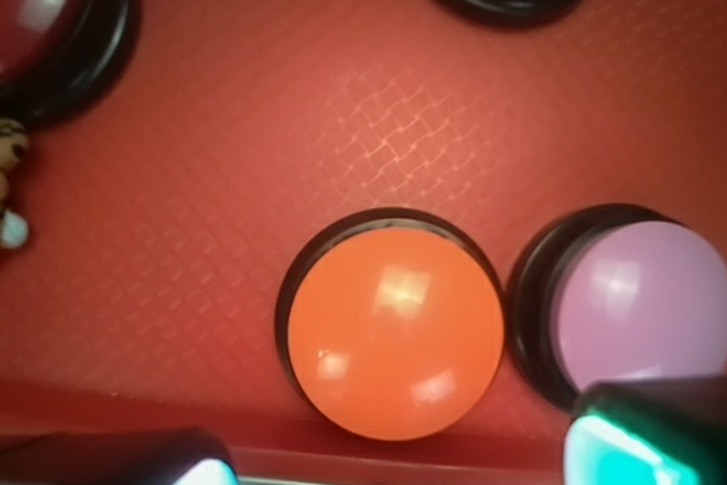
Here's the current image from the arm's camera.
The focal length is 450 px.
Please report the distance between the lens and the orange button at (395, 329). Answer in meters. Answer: Estimated at 0.145m.
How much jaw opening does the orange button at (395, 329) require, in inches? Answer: Around 2.8in, I'd say.
